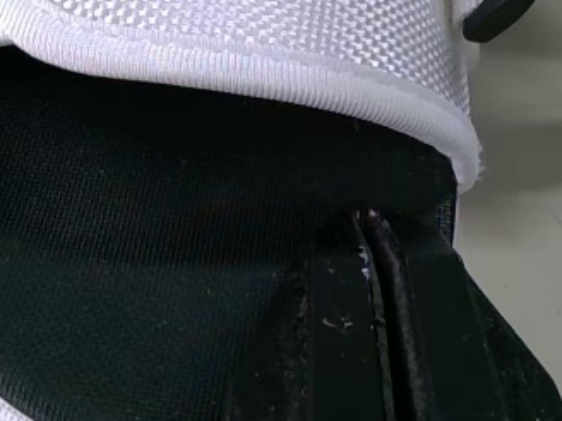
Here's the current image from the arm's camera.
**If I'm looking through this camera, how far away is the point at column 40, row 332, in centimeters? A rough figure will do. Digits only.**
9

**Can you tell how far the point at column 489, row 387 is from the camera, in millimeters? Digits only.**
60

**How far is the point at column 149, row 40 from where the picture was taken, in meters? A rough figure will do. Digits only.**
0.09

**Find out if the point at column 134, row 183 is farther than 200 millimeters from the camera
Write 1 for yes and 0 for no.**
0

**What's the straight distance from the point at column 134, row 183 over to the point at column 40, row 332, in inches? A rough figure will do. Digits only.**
1

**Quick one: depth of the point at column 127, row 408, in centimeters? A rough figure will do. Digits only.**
9

